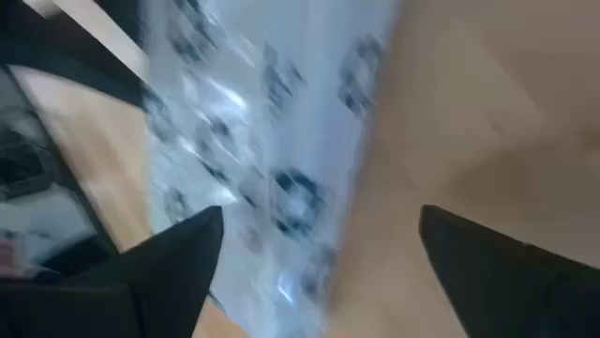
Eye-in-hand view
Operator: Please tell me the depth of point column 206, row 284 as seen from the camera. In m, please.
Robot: 0.09 meters
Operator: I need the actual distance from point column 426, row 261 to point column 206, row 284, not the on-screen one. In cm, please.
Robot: 8 centimeters
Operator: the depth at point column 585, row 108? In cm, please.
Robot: 8 centimeters
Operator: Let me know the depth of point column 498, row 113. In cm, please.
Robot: 9 centimeters
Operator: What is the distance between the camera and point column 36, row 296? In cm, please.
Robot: 4 centimeters
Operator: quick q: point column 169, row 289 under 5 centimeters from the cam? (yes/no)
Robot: no
